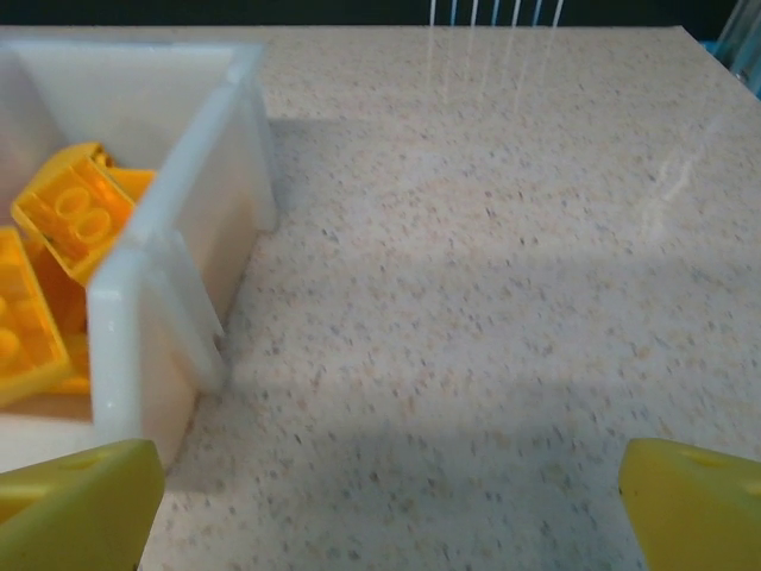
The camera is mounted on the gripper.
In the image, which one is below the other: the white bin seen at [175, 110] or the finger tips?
the finger tips

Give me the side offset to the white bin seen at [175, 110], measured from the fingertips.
left 9.8cm

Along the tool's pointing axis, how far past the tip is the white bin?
16.1cm

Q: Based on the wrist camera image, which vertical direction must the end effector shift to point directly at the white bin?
up

